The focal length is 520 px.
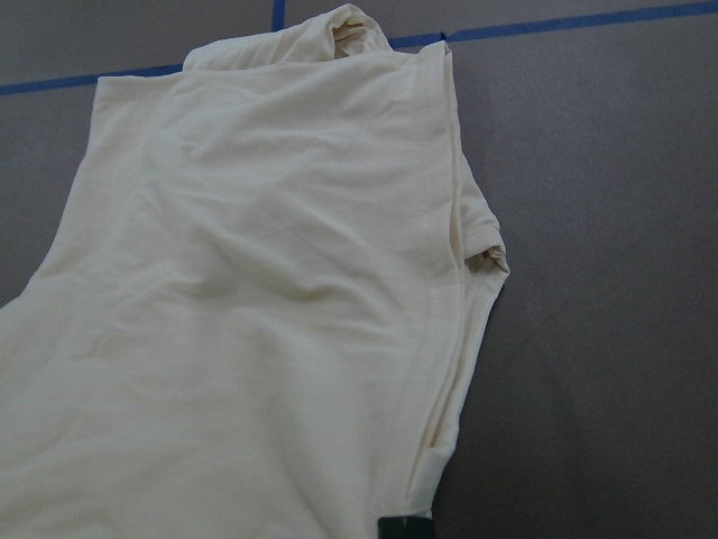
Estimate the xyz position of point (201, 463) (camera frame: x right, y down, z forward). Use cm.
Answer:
(-8.1, 9.9, 26.3)

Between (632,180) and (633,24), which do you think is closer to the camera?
(632,180)

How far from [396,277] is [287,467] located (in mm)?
119

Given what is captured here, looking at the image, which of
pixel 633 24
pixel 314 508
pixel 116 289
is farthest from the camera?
pixel 633 24

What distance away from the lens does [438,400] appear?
25.3 centimetres

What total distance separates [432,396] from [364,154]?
164mm

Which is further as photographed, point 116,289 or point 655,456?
point 116,289

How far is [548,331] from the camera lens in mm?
288

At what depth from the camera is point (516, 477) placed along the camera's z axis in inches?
10.40

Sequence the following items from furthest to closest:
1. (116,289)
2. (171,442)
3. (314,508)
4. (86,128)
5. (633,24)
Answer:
(86,128), (633,24), (116,289), (171,442), (314,508)

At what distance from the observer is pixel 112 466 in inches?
10.42

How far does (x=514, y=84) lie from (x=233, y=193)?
20.2cm

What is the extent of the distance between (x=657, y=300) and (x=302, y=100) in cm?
25.6

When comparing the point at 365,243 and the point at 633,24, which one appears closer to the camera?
the point at 365,243

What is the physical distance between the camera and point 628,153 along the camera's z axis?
31.9cm

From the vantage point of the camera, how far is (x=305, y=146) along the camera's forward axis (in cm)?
34.7

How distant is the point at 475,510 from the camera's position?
0.858 feet

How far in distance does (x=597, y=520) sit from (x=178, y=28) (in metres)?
0.444

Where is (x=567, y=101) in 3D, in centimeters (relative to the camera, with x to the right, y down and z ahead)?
(13.5, -10.9, 34.0)

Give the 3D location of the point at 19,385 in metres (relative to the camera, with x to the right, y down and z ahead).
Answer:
(-0.208, 0.072, 0.316)

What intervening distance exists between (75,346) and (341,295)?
0.168 metres

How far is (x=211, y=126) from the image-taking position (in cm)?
36.5

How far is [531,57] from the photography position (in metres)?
0.357
